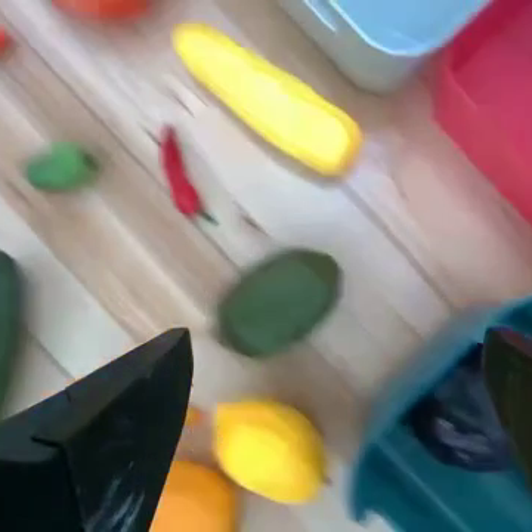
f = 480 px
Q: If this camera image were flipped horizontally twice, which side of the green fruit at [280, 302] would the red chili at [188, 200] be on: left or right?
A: Left
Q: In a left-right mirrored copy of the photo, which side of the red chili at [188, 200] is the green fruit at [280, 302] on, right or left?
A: Left
